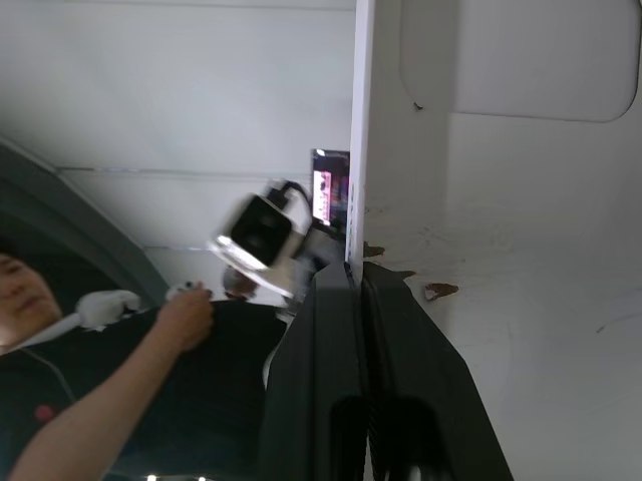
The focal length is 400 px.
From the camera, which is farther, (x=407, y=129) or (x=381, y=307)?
(x=407, y=129)

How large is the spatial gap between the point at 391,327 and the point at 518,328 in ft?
0.249

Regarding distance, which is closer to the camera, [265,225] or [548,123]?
[548,123]

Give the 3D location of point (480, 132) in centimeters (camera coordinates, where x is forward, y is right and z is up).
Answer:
(12.4, 5.2, 3.4)

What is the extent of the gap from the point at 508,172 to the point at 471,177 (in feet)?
0.040

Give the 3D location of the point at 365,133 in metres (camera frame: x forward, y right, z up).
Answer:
(0.090, 0.011, 0.024)

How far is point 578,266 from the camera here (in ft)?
0.411

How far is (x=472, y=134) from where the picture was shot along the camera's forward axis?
0.404 ft

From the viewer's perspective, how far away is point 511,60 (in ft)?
0.410

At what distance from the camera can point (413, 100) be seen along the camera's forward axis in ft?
0.395

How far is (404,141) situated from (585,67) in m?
0.069

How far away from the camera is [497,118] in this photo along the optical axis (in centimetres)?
12.4

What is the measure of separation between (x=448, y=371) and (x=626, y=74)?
134 mm

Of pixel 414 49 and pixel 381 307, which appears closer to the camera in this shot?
pixel 381 307

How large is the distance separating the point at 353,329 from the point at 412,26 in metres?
0.098

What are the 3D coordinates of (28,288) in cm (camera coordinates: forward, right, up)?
(82.4, -60.7, -10.3)

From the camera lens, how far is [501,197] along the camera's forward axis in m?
0.123

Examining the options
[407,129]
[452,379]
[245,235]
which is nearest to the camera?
[452,379]

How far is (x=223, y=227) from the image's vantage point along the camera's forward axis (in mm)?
260

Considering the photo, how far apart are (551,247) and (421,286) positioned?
44 mm

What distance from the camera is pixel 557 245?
124mm

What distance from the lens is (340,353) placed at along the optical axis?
0.066m

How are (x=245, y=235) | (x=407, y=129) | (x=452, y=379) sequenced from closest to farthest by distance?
(x=452, y=379), (x=407, y=129), (x=245, y=235)
